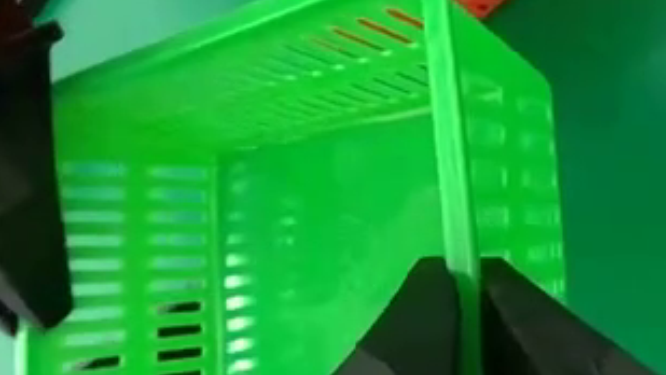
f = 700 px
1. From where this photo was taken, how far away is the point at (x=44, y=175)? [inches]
Depth: 7.7 in.
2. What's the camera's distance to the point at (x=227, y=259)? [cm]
It's about 23.3 cm away.
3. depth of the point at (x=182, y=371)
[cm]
The depth is 22.3 cm.
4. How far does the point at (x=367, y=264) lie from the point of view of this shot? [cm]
I'd estimate 19.2 cm.
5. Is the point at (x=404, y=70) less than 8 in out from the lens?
Yes
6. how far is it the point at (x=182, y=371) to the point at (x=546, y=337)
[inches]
approx 6.7 in
